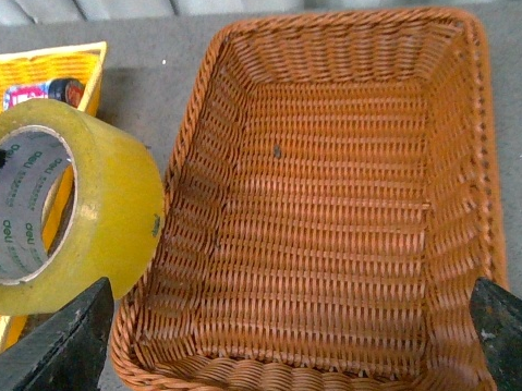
### If I draw an arrow from the gripper to the tape, does it point right or left?
Left

### Gust hitting the tape on its centre-facing side: would it move right or left in the photo?
Left

